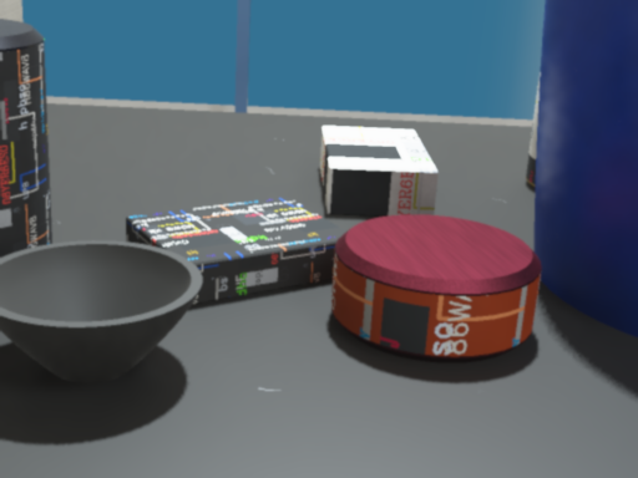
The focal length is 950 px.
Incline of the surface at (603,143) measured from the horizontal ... 85°
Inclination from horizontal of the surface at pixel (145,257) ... 65°
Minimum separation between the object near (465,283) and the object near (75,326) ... 60 millimeters
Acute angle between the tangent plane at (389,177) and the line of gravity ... 1°
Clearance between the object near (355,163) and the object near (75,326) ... 170 millimeters
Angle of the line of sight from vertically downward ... 70°
